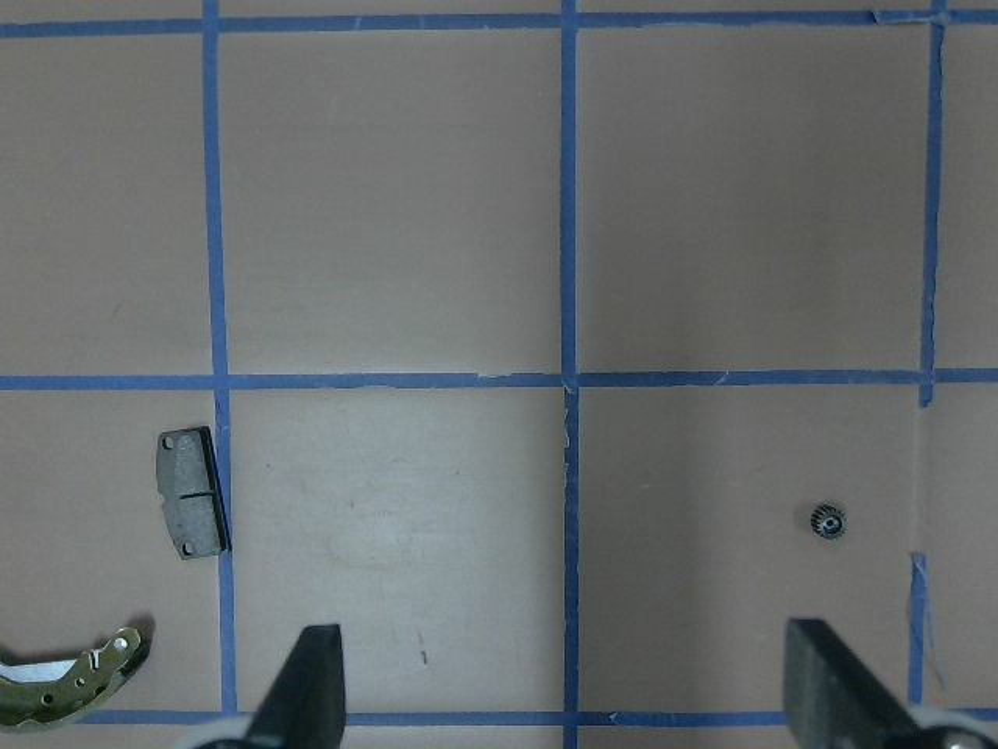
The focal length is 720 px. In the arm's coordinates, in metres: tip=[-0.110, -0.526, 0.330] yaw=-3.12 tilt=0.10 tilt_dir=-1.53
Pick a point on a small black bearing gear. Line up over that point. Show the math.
Small black bearing gear: at (827, 518)
Spot straight below the gripper: (526, 453)
Gap right in the image: about 0.203 m
Gap up in the image: about -0.047 m
Image right, in the arm's axes = (cos(yaw), sin(yaw)) = (cos(-3.12), sin(-3.12)) = (-1.000, -0.022)
Image up, in the arm's axes = (-sin(yaw), cos(yaw)) = (0.022, -1.000)
Move = gap right * image right + gap up * image up = 0.203 * (-1.000, -0.022) + (-0.047) * (0.022, -1.000) = (-0.204, 0.043) m
New position = tip + move = (-0.110, -0.526) + (-0.204, 0.043) = (-0.314, -0.483) m
Distance to move = sqrt((-0.204)^2 + 0.043^2) = 0.208 m
Lined up to begin with (within 0.02 m)? 0.208 >= 0.02, so no
